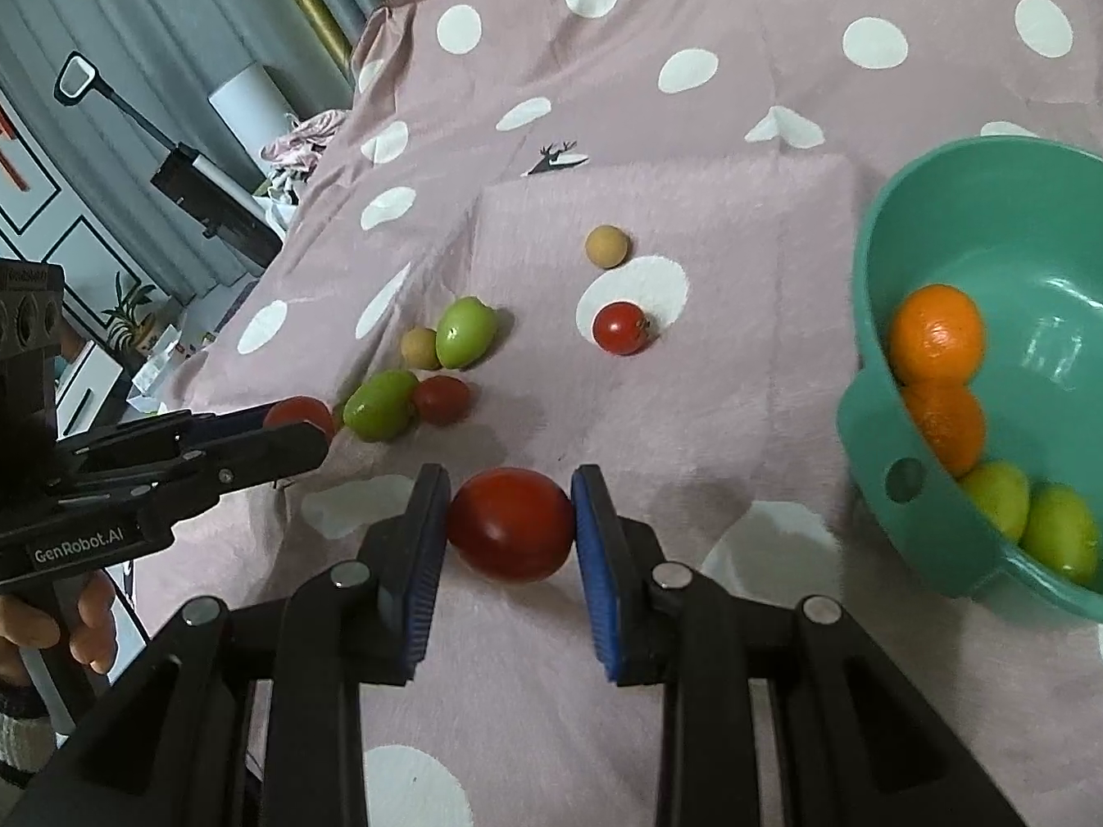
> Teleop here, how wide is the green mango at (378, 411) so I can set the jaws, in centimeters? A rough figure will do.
Best guess: 5cm.
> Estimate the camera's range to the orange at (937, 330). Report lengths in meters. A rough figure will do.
The orange at (937, 330) sits about 0.14m away.
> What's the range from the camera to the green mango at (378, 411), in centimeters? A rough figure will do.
28cm from the camera.
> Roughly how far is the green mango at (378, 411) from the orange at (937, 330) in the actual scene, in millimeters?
280mm
